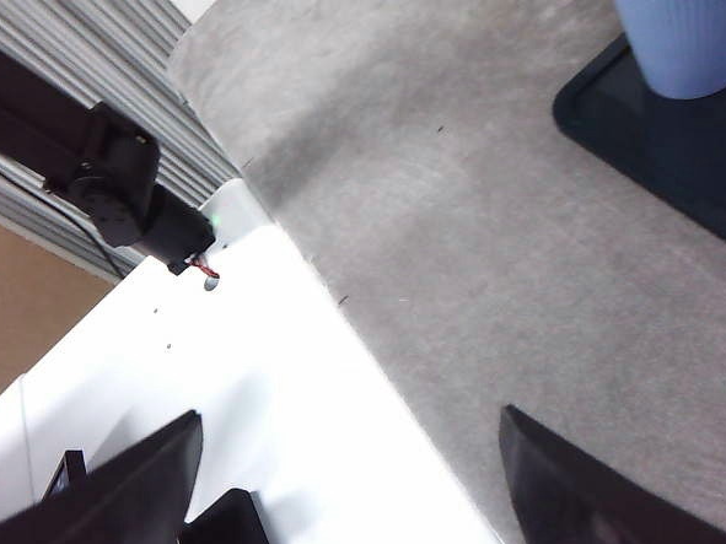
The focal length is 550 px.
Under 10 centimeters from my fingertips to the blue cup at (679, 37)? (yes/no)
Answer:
no
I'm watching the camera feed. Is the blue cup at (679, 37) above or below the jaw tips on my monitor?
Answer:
above
